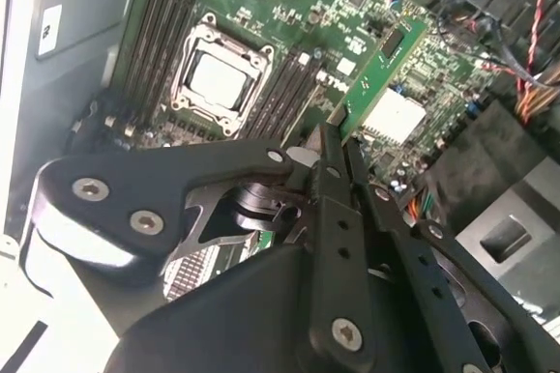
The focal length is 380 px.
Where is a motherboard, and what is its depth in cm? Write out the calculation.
Location: (250, 43)
Opposite edges: (126, 29), (483, 89)
Size in the image = √((483 − 126)² + (89 − 29)²) = 362 px
True size ≈ 32.5 cm
Depth = focal length × true size / size in the image = 380 × 32.5 / 362 = 34.1 cm
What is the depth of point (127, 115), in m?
0.38
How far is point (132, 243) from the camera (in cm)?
6.9
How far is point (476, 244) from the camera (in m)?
0.28
